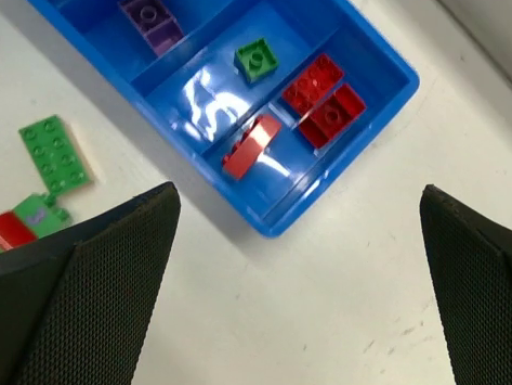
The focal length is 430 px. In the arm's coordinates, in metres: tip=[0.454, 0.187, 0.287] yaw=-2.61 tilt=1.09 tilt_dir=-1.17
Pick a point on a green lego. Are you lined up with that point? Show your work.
Green lego: pixel (60, 166)
Where the gripper would land if it went straight down: (248, 211)
Error right in the picture ~ -0.154 m
Error up in the picture ~ 0.036 m
Picture right, in the arm's axes = (cos(yaw), sin(yaw)) = (cos(-2.61), sin(-2.61)) = (-0.862, -0.507)
Picture up, in the arm's axes = (-sin(yaw), cos(yaw)) = (0.507, -0.862)
Move = error right * picture right + error up * picture up = -0.154 * (-0.862, -0.507) + 0.036 * (0.507, -0.862) = (0.151, 0.047) m
New position = tip + move = (0.454, 0.187) + (0.151, 0.047) = (0.605, 0.234) m
Distance to move = sqrt(0.151**2 + 0.047**2) = 0.158 m
Lined up (within 0.02 m)? 0.158 >= 0.02, so no
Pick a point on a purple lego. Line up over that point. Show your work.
Purple lego: pixel (158, 26)
Where the gripper would land if it went straight down: (248, 211)
Error right in the picture ~ -0.081 m
Error up in the picture ~ 0.159 m
Picture right, in the arm's axes = (cos(yaw), sin(yaw)) = (cos(-2.61), sin(-2.61)) = (-0.862, -0.507)
Picture up, in the arm's axes = (-sin(yaw), cos(yaw)) = (0.507, -0.862)
Move = error right * picture right + error up * picture up = -0.081 * (-0.862, -0.507) + 0.159 * (0.507, -0.862) = (0.150, -0.096) m
New position = tip + move = (0.454, 0.187) + (0.150, -0.096) = (0.604, 0.091) m
Distance to move = sqrt(0.150**2 + (-0.096)**2) = 0.178 m
Lined up to begin with (within 0.02 m)? 0.178 >= 0.02, so no
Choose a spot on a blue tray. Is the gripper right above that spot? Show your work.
Blue tray: pixel (292, 10)
Where the gripper would land if it went straight down: (248, 211)
Error right in the picture ~ 0.042 m
Error up in the picture ~ 0.205 m
Picture right, in the arm's axes = (cos(yaw), sin(yaw)) = (cos(-2.61), sin(-2.61)) = (-0.862, -0.507)
Picture up, in the arm's axes = (-sin(yaw), cos(yaw)) = (0.507, -0.862)
Move = error right * picture right + error up * picture up = 0.042 * (-0.862, -0.507) + 0.205 * (0.507, -0.862) = (0.068, -0.198) m
New position = tip + move = (0.454, 0.187) + (0.068, -0.198) = (0.522, -0.011) m
Distance to move = sqrt(0.068**2 + (-0.198)**2) = 0.209 m
Lined up (within 0.02 m)? 0.209 >= 0.02, so no
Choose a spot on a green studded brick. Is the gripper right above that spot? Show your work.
Green studded brick: pixel (38, 210)
Where the gripper would land if it went straight down: (248, 211)
Error right in the picture ~ -0.161 m
Error up in the picture ~ -0.002 m
Picture right, in the arm's axes = (cos(yaw), sin(yaw)) = (cos(-2.61), sin(-2.61)) = (-0.862, -0.507)
Picture up, in the arm's axes = (-sin(yaw), cos(yaw)) = (0.507, -0.862)
Move = error right * picture right + error up * picture up = -0.161 * (-0.862, -0.507) + (-0.002) * (0.507, -0.862) = (0.138, 0.083) m
New position = tip + move = (0.454, 0.187) + (0.138, 0.083) = (0.592, 0.270) m
Distance to move = sqrt(0.138**2 + 0.083**2) = 0.161 m
Lined up (within 0.02 m)? 0.161 >= 0.02, so no
